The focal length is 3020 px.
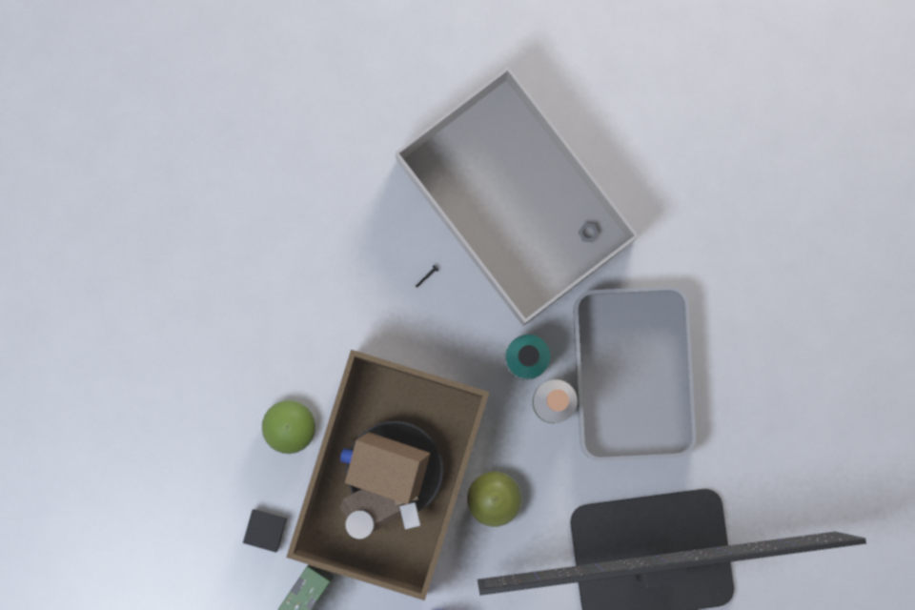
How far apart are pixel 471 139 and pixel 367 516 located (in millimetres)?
569

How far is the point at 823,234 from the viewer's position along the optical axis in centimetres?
434.4

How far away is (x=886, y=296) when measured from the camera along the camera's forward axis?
434.0 centimetres

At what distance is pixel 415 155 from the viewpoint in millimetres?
4346

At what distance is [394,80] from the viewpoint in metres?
4.354

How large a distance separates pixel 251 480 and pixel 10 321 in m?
0.415

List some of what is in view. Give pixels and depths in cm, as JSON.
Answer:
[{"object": "cube", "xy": [264, 530], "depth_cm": 427.4}, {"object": "bin", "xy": [634, 374], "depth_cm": 433.1}]

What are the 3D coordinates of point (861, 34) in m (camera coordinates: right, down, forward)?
(0.582, -0.390, 4.358)

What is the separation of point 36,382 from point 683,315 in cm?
93.2

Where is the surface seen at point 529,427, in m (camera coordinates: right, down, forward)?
(0.103, 0.175, 4.331)

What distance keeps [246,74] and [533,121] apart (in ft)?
1.374

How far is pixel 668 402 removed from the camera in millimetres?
4330

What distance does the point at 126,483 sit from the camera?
432.6cm

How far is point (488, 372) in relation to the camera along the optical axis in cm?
433.4

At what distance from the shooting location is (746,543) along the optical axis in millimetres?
4188
